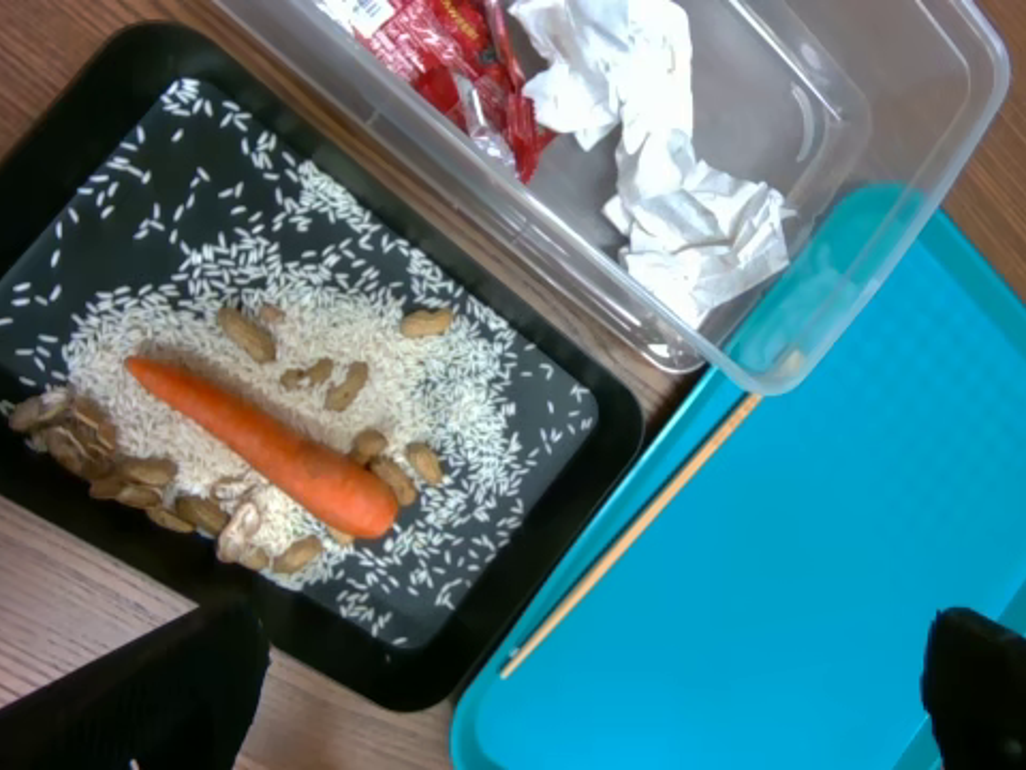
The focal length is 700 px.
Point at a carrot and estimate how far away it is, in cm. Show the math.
Pixel: (261, 445)
Edges: (155, 359), (390, 527)
Size in pixels = √((390 - 155)² + (527 - 359)²) = 289 px
Physical size ≈ 12.4 cm
Distance = focal length · physical size / size in pixels = 700 · 12.4 / 289 = 30.0 cm
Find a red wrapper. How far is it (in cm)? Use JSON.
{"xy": [445, 52], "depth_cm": 30.4}
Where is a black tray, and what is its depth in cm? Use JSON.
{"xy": [39, 214], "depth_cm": 28.2}
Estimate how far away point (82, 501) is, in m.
0.290
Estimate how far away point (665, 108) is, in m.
0.318
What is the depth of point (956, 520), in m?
0.446
